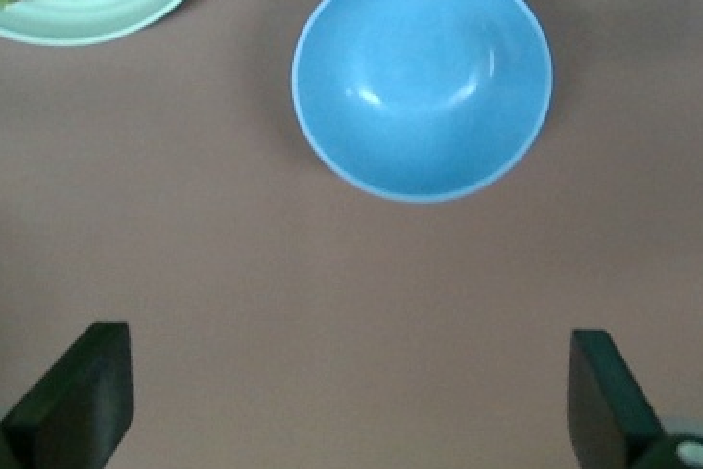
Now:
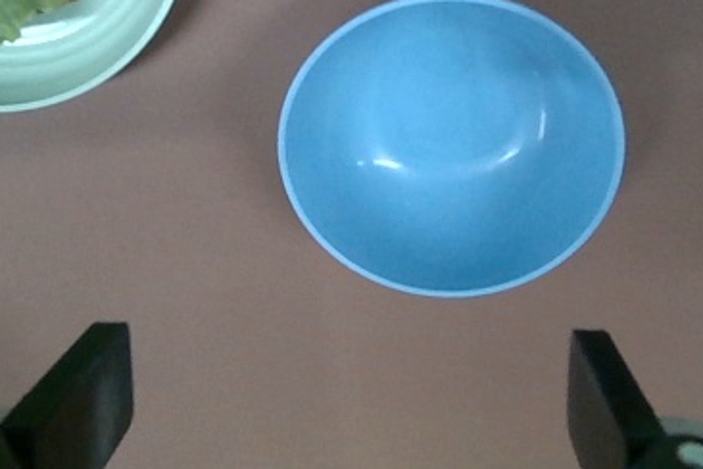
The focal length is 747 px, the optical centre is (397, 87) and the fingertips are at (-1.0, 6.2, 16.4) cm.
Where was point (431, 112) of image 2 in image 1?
[407, 57]
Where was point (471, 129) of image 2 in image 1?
[436, 72]
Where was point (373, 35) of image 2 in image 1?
out of view
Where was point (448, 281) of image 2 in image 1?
[416, 188]
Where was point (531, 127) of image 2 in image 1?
[482, 72]
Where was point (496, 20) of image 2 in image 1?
out of view
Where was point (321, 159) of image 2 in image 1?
[323, 92]
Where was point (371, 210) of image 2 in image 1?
[358, 135]
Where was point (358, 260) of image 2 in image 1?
[347, 169]
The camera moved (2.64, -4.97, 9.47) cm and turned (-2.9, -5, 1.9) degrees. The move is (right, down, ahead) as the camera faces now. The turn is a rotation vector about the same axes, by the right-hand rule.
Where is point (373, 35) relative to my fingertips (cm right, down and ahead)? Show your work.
In image 1: out of view, so can't triangulate
Depth ≈ 30.6 cm
Right of the camera = (x − centre x) × depth / focal length = (373 − 397) × 30.6 / 747 = -1.0 cm
Down from the camera = (y − centre y) × depth / focal length = (35 − 87) × 30.6 / 747 = -2.1 cm
Offset = (right, down, depth) − fingertips = (-1.0, -2.1, 30.6) − (-1.0, 6.2, 16.4) = (0.0, -8.3, 14.2) cm
Would closing now pinch that exact spot? no
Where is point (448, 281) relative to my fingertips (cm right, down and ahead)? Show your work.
In image 1: (416, 188)
Lens distortion: small
Corrected for the turn = (416, 188) rotated by (2.9, 5, -1.9) degrees = (484, 148)
Disparity in y = 148 − 281 = -133 px
Pixels from centre = 148 − 87 = 61 px
Depth = (focal length × move down − pixels from centre × move ahead) / disparity = (747 × (-4.97) − 61 × 9.47) / (-133) = (-3712.59 − 577.67) / (-133) = -4290.26 / (-133) = 32.3 cm
Right of the camera = (x − centre x) × depth / focal length = (448 − 397) × 32.3 / 747 = 2.2 cm
Down from the camera = (y − centre y) × depth / focal length = (281 − 87) × 32.3 / 747 = 8.4 cm
Offset = (right, down, depth) − fingertips = (2.2, 8.4, 32.3) − (-1.0, 6.2, 16.4) = (3.2, 2.2, 15.9) cm
Would closing now pinch that exact spot? no
